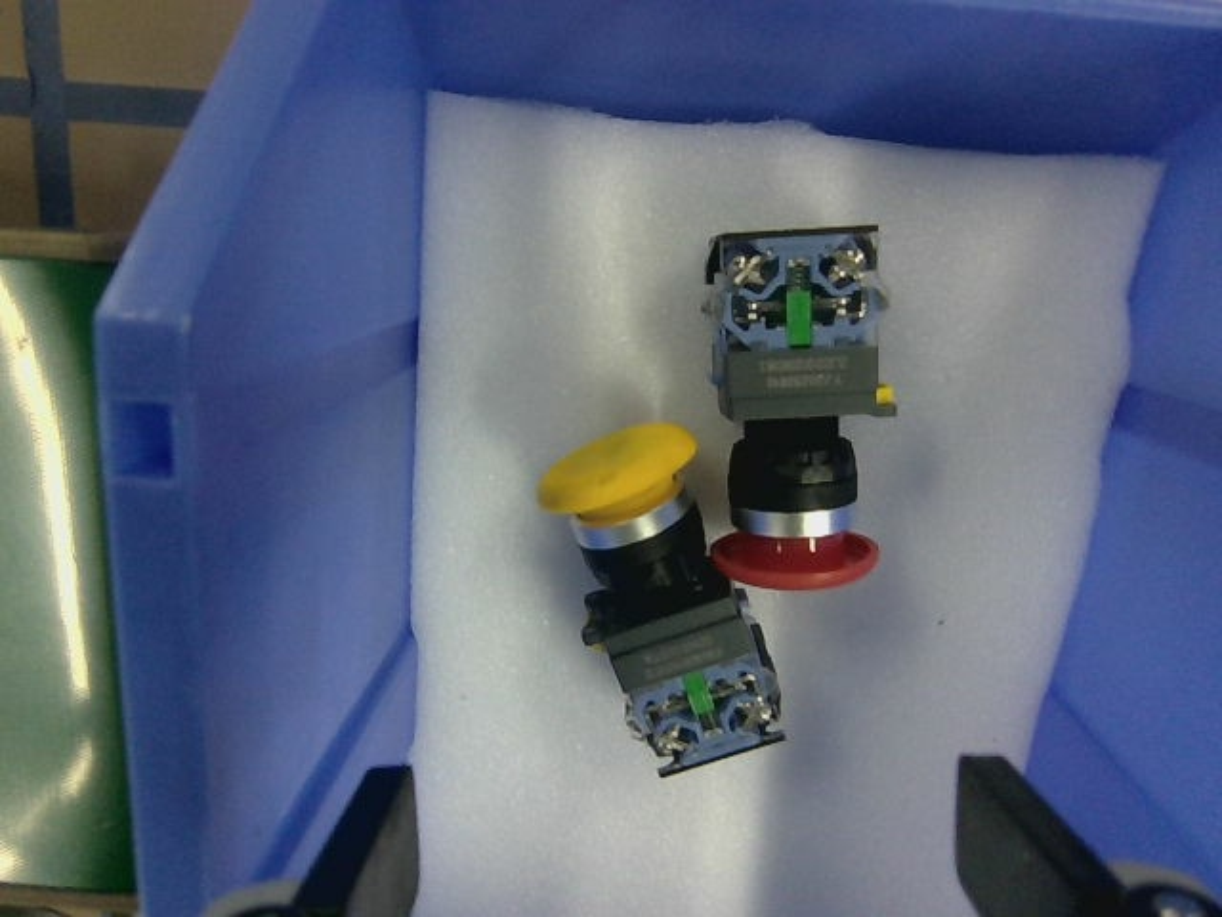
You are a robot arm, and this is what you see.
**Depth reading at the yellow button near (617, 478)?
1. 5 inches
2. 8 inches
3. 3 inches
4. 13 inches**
2

